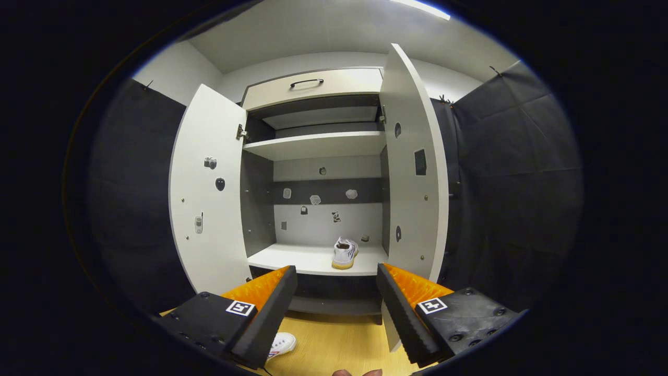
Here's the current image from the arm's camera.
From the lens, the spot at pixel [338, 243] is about 56.3 centimeters away.
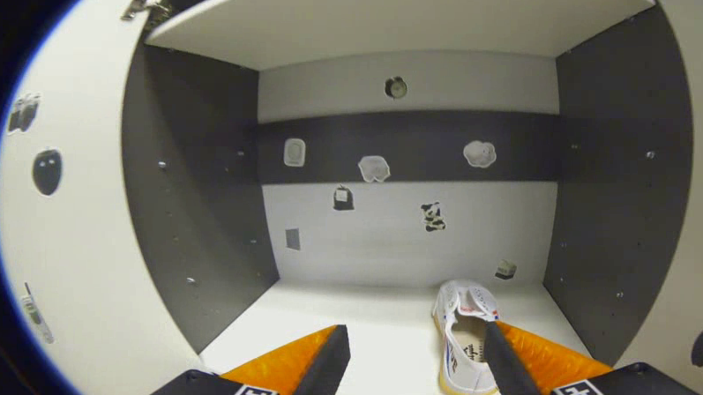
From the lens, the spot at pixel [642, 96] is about 13.1 centimeters away.
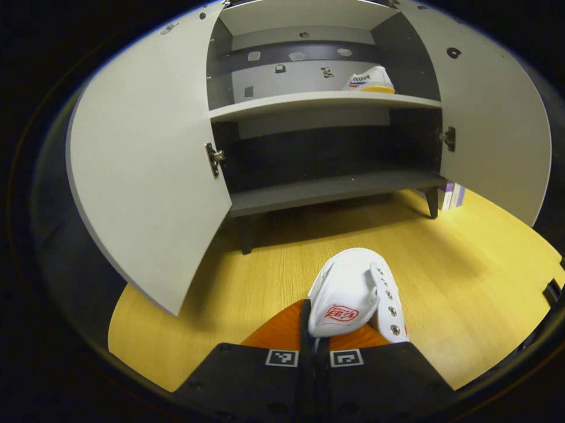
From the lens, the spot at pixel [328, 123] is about 49.4 centimeters away.
